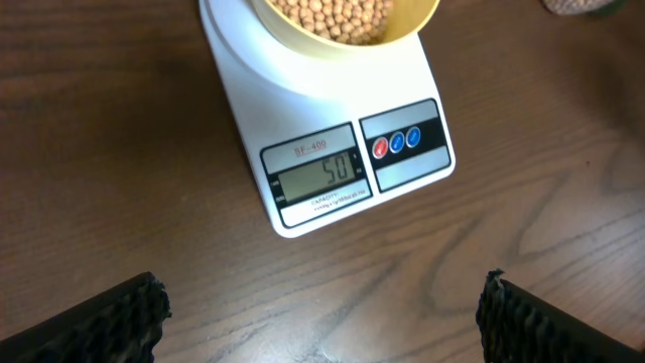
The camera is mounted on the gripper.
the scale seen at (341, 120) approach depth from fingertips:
15 cm
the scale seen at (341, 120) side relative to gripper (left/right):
right
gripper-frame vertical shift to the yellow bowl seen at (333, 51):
up 6 cm
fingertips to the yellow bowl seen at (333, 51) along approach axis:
12 cm
